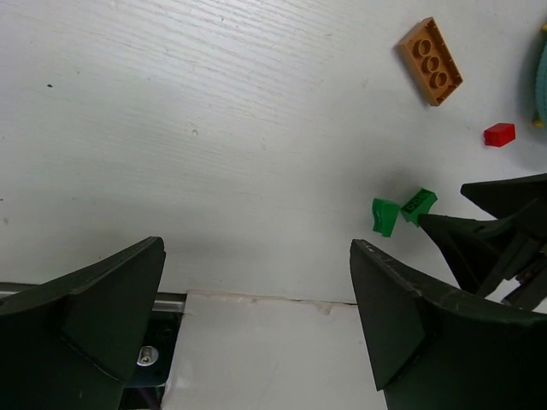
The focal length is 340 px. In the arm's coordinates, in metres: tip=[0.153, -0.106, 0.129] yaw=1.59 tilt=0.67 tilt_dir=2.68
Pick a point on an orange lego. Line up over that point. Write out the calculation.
Orange lego: at (424, 51)
Spot straight below the gripper: (207, 185)
Offset right in the image ≈ 0.181 m
Offset up in the image ≈ 0.103 m
Image right, in the arm's axes = (cos(yaw), sin(yaw)) = (cos(1.59), sin(1.59)) = (-0.019, 1.000)
Image up, in the arm's axes = (-sin(yaw), cos(yaw)) = (-1.000, -0.019)
Move = offset right × image right + offset up × image up = 0.181 × (-0.019, 1.000) + 0.103 × (-1.000, -0.019) = (-0.106, 0.179) m
Goal = tip + move = (0.153, -0.106) + (-0.106, 0.179) = (0.047, 0.073) m
Distance to move = √((-0.106)² + 0.179²) = 0.208 m
Already lined up (within 0.02 m)? 0.208 ≥ 0.02, so no
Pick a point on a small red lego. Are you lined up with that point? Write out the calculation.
Small red lego: at (498, 136)
Spot straight below the gripper: (207, 185)
Offset right in the image ≈ 0.276 m
Offset up in the image ≈ 0.033 m
Image right, in the arm's axes = (cos(yaw), sin(yaw)) = (cos(1.59), sin(1.59)) = (-0.019, 1.000)
Image up, in the arm's axes = (-sin(yaw), cos(yaw)) = (-1.000, -0.019)
Move = offset right × image right + offset up × image up = 0.276 × (-0.019, 1.000) + 0.033 × (-1.000, -0.019) = (-0.038, 0.275) m
Goal = tip + move = (0.153, -0.106) + (-0.038, 0.275) = (0.115, 0.169) m
Distance to move = √((-0.038)² + 0.275²) = 0.278 m
Lined up (within 0.02 m)? 0.278 ≥ 0.02, so no
